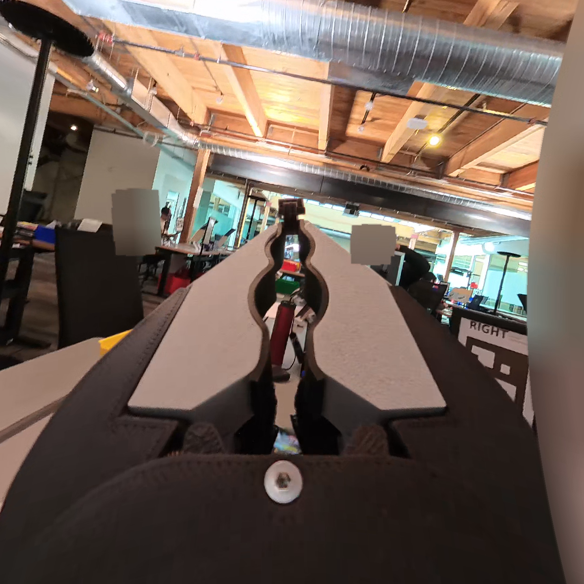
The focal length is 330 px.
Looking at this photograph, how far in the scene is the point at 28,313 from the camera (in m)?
3.01

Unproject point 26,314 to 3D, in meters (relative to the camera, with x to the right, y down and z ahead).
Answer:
(-2.357, 0.167, 2.961)

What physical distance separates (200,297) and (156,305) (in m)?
4.48

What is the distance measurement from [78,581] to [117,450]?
0.061 ft

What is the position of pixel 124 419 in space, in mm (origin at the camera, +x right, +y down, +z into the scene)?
(-32, 24, 67)

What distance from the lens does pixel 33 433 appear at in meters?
0.53

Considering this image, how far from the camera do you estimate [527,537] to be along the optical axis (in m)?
0.05

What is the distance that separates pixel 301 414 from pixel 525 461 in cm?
62.4

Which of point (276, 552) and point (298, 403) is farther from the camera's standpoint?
point (298, 403)

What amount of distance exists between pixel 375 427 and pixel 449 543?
0.062ft

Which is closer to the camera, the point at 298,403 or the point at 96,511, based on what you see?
the point at 96,511

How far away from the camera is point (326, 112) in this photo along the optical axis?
14.479 feet

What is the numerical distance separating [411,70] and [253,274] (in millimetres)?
2899

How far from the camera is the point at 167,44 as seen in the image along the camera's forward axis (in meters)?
4.12

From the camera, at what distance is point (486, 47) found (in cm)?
205.1

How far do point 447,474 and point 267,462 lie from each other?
3.0cm

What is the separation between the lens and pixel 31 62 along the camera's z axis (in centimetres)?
444.3

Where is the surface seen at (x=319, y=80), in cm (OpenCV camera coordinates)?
(29.2, -226.7, 320.4)

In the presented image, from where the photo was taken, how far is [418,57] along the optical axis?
214.6 centimetres

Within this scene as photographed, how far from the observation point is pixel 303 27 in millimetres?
2130
